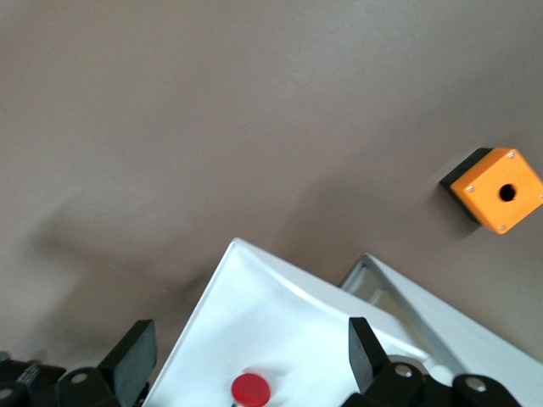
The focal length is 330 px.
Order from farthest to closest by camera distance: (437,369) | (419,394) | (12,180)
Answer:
1. (12,180)
2. (437,369)
3. (419,394)

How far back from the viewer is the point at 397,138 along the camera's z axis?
43.3cm

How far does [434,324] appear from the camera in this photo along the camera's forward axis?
295 millimetres

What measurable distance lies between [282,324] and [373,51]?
34.4 cm

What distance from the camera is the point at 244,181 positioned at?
0.448 metres

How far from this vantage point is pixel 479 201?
387 millimetres

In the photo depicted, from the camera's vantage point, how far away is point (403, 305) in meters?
0.321

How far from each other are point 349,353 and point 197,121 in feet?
1.186

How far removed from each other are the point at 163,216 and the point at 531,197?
1.530 ft

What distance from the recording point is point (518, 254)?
463 millimetres

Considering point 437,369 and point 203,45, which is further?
point 203,45

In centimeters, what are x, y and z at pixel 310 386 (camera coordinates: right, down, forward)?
(3.7, 17.7, 31.8)

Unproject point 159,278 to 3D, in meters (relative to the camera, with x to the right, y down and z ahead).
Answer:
(-0.166, 0.108, 0.478)

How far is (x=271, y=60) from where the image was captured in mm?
415

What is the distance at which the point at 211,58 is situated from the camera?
0.416 m

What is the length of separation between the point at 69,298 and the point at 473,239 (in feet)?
1.947

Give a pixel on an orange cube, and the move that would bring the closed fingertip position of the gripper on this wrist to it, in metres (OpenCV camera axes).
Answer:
[495, 187], offset (0.272, -0.080, 0.219)

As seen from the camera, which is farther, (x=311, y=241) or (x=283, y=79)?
(x=311, y=241)
